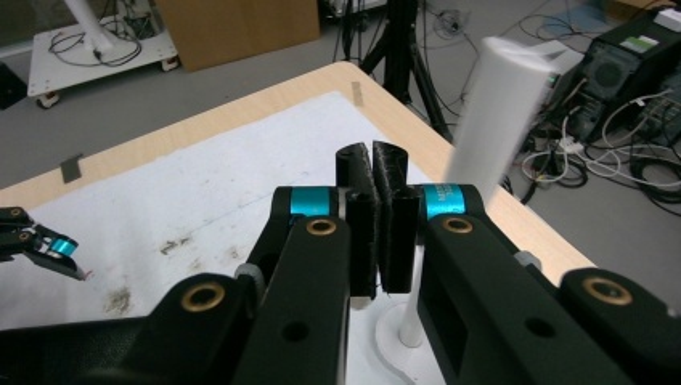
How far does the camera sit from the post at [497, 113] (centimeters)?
10.5 cm.
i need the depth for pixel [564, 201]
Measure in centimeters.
118.2 cm.
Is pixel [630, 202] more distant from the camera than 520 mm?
Yes.
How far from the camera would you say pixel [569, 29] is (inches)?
73.7 in.
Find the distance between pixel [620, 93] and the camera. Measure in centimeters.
115.2 cm.
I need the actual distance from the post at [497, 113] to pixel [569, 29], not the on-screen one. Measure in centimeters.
230.4 cm.
